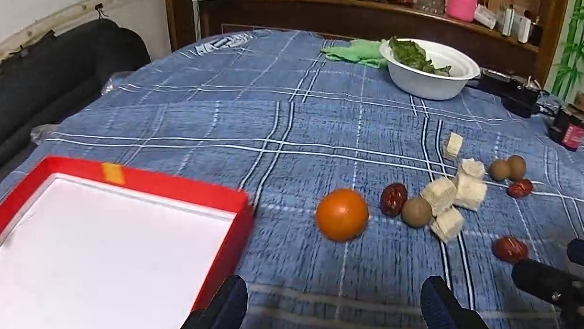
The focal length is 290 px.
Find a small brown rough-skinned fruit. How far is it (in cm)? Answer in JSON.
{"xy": [394, 194], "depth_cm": 21.0}
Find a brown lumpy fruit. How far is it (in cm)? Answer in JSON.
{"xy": [416, 213], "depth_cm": 19.7}
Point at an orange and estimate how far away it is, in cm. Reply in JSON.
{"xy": [341, 215], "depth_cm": 17.8}
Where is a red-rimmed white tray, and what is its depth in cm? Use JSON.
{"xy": [92, 254], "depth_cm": 16.2}
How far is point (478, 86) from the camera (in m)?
0.45
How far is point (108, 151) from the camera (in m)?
0.26
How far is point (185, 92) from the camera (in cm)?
35.6
